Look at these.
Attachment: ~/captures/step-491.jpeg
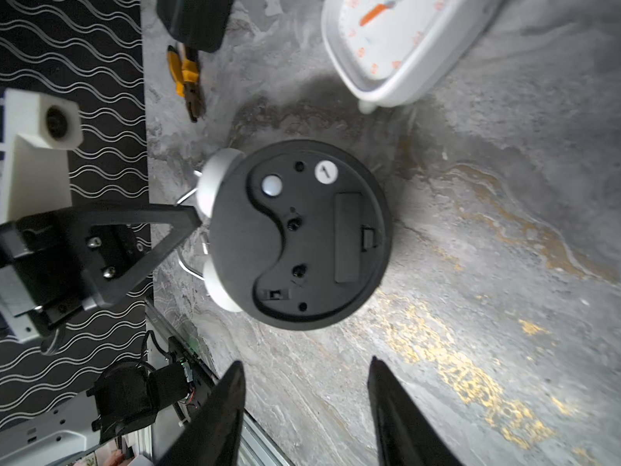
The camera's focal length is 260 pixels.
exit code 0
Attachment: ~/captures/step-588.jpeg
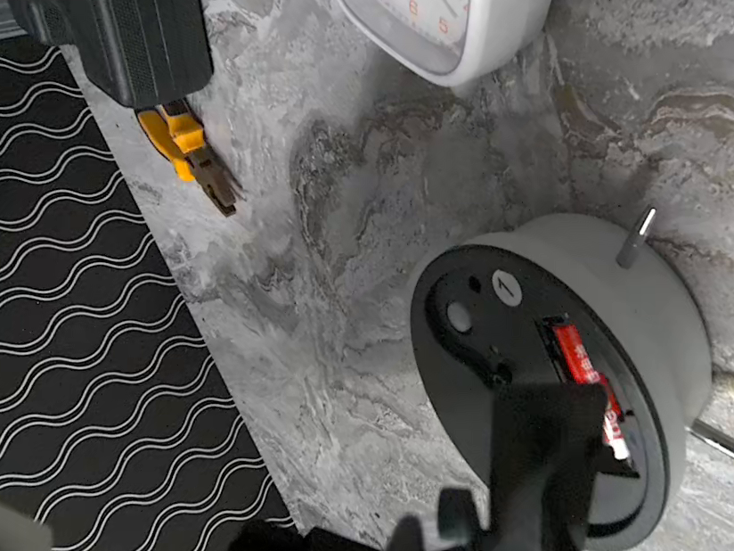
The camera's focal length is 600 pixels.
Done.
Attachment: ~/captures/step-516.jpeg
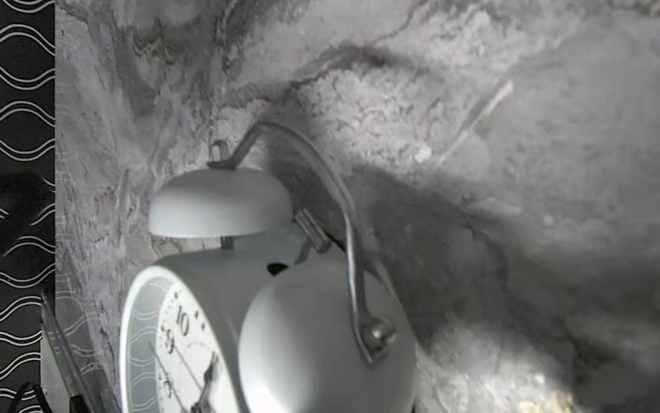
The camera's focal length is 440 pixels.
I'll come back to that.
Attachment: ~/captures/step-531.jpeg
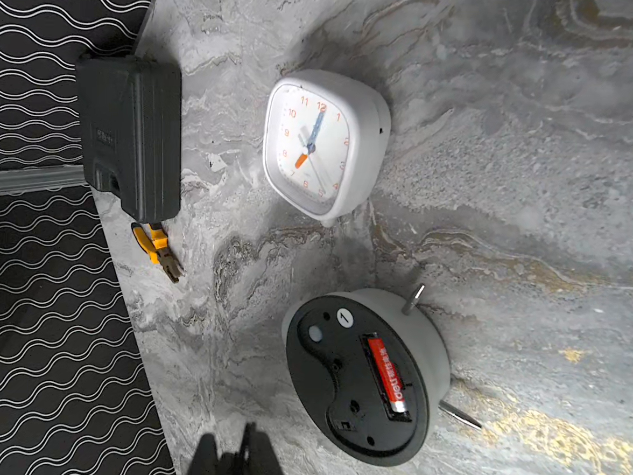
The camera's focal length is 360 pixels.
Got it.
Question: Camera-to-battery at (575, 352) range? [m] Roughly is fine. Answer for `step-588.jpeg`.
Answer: About 0.19 meters

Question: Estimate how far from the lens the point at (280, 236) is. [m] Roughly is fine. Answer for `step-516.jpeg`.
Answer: About 0.16 meters

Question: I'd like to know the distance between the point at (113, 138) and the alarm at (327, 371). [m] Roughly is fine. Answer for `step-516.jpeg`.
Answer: About 0.31 meters

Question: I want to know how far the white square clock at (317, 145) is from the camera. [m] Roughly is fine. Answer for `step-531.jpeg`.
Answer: About 0.28 meters

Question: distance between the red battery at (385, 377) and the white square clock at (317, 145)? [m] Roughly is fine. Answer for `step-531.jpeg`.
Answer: About 0.16 meters

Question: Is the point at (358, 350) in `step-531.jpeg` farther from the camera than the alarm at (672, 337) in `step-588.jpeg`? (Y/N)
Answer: Y

